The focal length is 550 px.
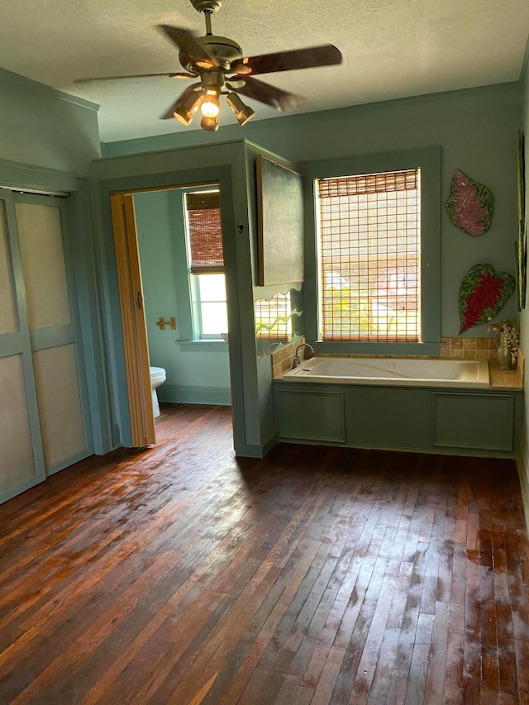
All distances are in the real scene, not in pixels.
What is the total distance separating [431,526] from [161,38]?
3103 mm

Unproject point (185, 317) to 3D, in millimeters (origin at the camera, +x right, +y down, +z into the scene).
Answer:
(-838, -368, 5867)

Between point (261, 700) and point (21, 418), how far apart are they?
2.57 meters

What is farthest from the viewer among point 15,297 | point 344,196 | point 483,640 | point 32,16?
point 344,196

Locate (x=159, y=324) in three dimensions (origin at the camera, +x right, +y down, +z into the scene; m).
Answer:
(-1.14, -0.30, 5.97)

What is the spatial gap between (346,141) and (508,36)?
1.69 metres

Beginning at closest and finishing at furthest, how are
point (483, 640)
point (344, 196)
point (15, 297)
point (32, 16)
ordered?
1. point (483, 640)
2. point (32, 16)
3. point (15, 297)
4. point (344, 196)

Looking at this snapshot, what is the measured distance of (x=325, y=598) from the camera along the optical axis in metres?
2.43

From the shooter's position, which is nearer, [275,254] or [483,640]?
[483,640]

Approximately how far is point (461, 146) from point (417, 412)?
7.29 feet

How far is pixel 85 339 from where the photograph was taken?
429 cm

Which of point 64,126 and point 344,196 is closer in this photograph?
point 64,126

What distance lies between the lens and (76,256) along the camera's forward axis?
4.20m

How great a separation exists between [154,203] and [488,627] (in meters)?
4.86

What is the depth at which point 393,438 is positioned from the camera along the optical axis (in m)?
4.18

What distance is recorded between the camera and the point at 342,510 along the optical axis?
3.28 meters

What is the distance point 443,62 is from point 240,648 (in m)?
3.73

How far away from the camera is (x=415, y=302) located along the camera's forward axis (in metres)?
4.82

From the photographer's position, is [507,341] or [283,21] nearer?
[283,21]

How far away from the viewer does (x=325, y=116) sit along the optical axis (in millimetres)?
4852

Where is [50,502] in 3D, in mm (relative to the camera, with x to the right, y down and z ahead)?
(-1384, 969, 3582)

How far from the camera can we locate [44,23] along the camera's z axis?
286cm

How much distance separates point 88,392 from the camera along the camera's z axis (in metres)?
4.36
